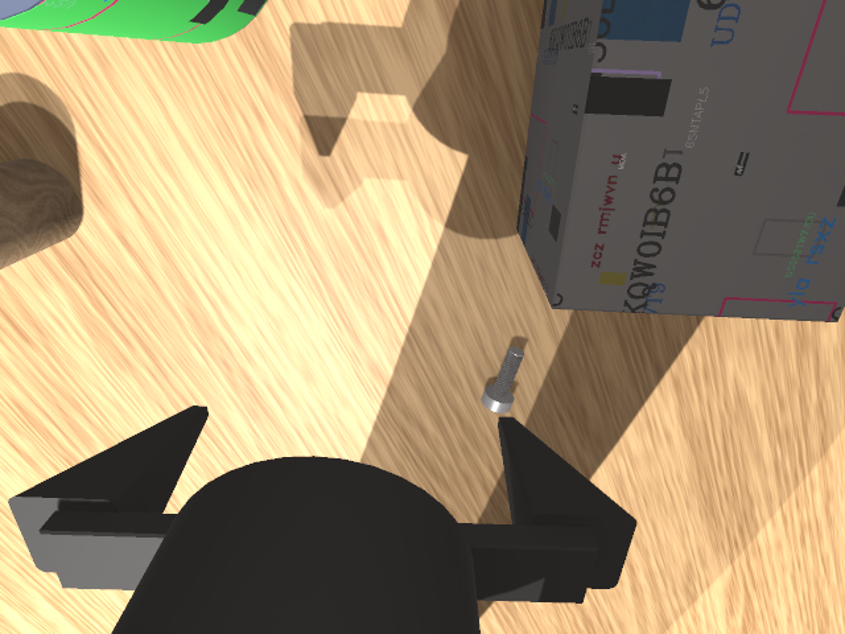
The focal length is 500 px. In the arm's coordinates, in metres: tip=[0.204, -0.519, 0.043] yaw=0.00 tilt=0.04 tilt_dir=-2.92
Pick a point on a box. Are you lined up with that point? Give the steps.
Box: pixel (688, 157)
Going straight down, the gripper lands at: (386, 288)
Offset right in the picture ~ 0.083 m
Offset up in the picture ~ 0.076 m
Picture right, in the arm's axes = (cos(yaw), sin(yaw)) = (cos(0.00), sin(0.00)) = (1.000, 0.000)
Picture up, in the arm's axes = (-sin(yaw), cos(yaw)) = (0.000, 1.000)
Move = offset right * picture right + offset up * picture up = 0.083 * (1.000, 0.000) + 0.076 * (0.000, 1.000) = (0.083, 0.076) m
New position = tip + move = (0.204, -0.519) + (0.083, 0.076) = (0.287, -0.443) m
Length of the move = sqrt(0.083**2 + 0.076**2) = 0.113 m
Lined up (within 0.02 m)? 0.113 >= 0.02, so no
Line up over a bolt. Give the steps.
Bolt: pixel (499, 390)
Going straight down, the gripper lands at: (386, 288)
Offset right in the picture ~ 0.057 m
Offset up in the picture ~ -0.046 m
Picture right, in the arm's axes = (cos(yaw), sin(yaw)) = (cos(0.00), sin(0.00)) = (1.000, 0.000)
Picture up, in the arm's axes = (-sin(yaw), cos(yaw)) = (0.000, 1.000)
Move = offset right * picture right + offset up * picture up = 0.057 * (1.000, 0.000) + (-0.046) * (0.000, 1.000) = (0.057, -0.046) m
New position = tip + move = (0.204, -0.519) + (0.057, -0.046) = (0.261, -0.565) m
Length of the move = sqrt(0.057**2 + (-0.046)**2) = 0.073 m
Already lined up (within 0.02 m)? 0.073 >= 0.02, so no
